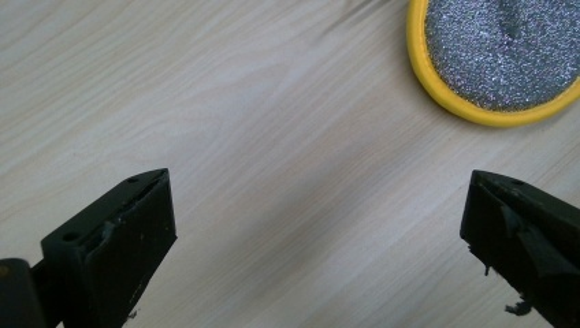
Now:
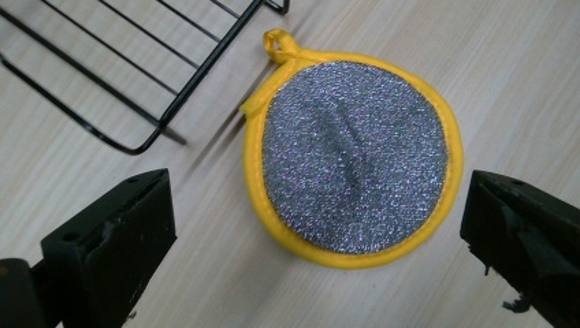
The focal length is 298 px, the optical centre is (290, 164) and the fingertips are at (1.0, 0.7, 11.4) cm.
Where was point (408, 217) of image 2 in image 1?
[549, 79]
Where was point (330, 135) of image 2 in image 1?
out of view
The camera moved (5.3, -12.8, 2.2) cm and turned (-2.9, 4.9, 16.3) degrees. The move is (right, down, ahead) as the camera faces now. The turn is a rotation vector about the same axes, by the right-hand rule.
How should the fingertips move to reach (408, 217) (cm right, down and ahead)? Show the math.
In image 1: (549, 79)
Lens distortion: small
With the camera's turn undone = (549, 79) rotated by (2.9, -4.9, -16.3) degrees = (478, 5)
Shift in y = 5 - 217 = -212 px
Pixels from centre = 5 - 164 = -159 px
Depth = (focal length × move down - pixels from centre × move ahead) / shift = (298 × (-12.8) - (-159) × 2.2) / (-212) = (-3814.4 - (-349.8)) / (-212) = -3464.6 / (-212) = 16.3 cm
Right of the camera = (x - centre x) × depth / focal length = (408 - 290) × 16.3 / 298 = 6.5 cm
Down from the camera = (y - centre y) × depth / focal length = (217 - 164) × 16.3 / 298 = 2.9 cm
Offset = (right, down, depth) - fingertips = (6.5, 2.9, 16.3) - (1.0, 0.7, 11.4) = (5.5, 2.2, 4.9) cm
Would closing now pinch that exact spot? no
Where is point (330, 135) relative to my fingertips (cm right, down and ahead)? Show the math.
In image 1: out of view, so can't triangulate
Estimated depth ≈ 15.9 cm
Right of the camera = (x - centre x) × depth / focal length = (330 - 290) × 15.9 / 298 = 2.1 cm
Down from the camera = (y - centre y) × depth / focal length = (135 - 164) × 15.9 / 298 = -1.5 cm
Offset = (right, down, depth) - fingertips = (2.1, -1.5, 15.9) - (1.0, 0.7, 11.4) = (1.1, -2.2, 4.5) cm
Would closing now pinch that exact spot? no
